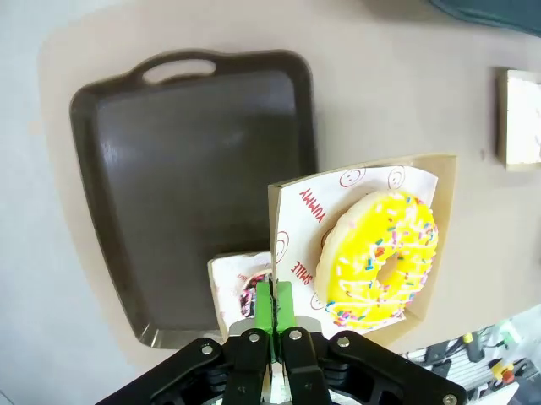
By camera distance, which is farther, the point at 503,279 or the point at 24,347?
the point at 24,347

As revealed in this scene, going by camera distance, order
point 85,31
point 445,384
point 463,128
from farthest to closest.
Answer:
1. point 463,128
2. point 85,31
3. point 445,384

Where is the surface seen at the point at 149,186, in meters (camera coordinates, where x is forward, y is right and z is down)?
(0.360, -0.151, -0.025)

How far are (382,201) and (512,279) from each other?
0.51 m

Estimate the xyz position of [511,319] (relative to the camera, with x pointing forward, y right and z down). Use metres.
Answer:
(0.654, 0.710, 0.332)

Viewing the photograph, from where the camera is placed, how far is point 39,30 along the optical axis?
0.29m

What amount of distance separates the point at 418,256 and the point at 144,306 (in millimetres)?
393

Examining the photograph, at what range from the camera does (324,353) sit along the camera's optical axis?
0.10 m

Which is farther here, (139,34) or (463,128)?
(463,128)

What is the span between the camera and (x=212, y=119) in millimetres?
338

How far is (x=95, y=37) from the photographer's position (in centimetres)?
30.0

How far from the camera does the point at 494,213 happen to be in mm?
391

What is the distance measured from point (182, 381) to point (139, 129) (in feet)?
1.06

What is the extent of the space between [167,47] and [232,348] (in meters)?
0.34

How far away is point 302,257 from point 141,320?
365 millimetres

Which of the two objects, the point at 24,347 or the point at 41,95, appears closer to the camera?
the point at 41,95

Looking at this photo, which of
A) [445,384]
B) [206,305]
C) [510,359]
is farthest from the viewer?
[510,359]

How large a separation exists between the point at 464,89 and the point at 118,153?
457mm

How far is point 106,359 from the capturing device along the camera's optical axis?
475 mm

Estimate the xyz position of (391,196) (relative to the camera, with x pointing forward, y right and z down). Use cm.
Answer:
(16.5, 6.9, -0.6)

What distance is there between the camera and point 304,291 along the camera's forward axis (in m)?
0.18

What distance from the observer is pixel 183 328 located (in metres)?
0.44

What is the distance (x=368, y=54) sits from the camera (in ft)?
1.04
